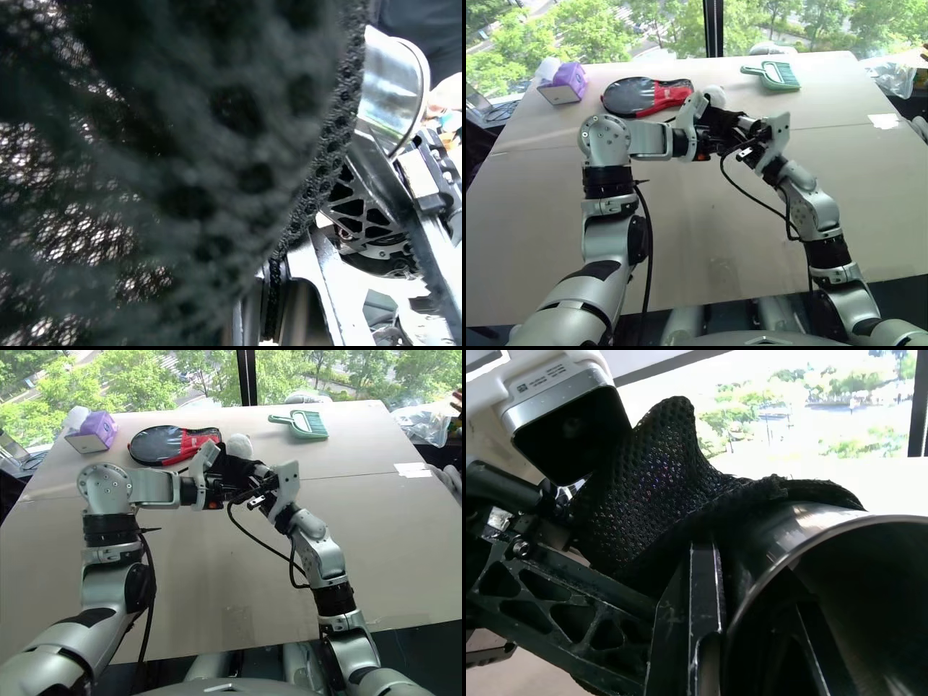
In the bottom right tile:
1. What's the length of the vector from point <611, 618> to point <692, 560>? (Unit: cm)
3 cm
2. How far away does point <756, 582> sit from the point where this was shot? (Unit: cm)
6 cm
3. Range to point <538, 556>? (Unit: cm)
8 cm
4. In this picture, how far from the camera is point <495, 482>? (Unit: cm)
9 cm
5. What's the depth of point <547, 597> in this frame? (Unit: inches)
3 in
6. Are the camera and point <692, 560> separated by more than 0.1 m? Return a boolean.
false
